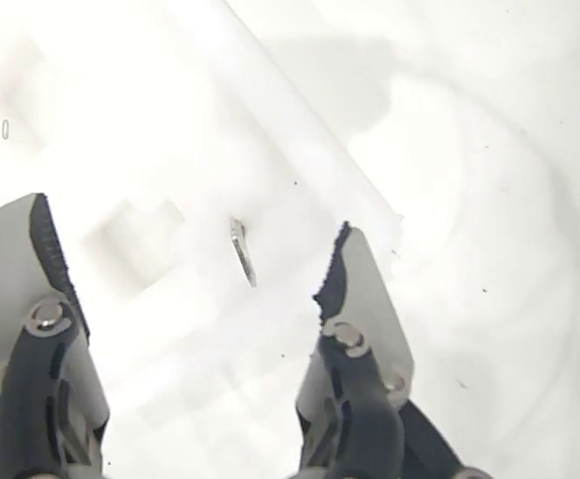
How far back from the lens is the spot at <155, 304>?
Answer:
0.195 meters
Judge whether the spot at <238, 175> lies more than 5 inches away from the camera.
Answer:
yes
